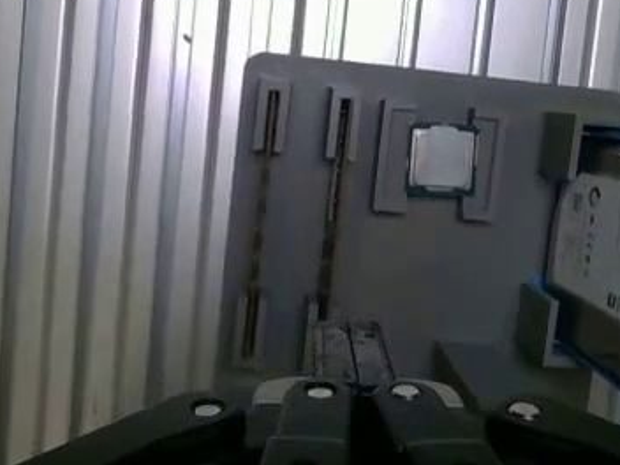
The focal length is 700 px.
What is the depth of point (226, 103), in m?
0.368
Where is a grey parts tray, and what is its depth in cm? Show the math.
Location: (428, 238)
Opposite edges: (232, 210), (547, 243)
Span in pixels = sqrt((547 - 232)^2 + (243 - 210)^2) = 317 px
Actual span ≈ 17.0 cm
Distance = focal length * actual span / span in pixels = 700 * 17.0 / 317 = 37.5 cm
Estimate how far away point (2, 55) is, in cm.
36.1
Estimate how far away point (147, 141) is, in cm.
36.9
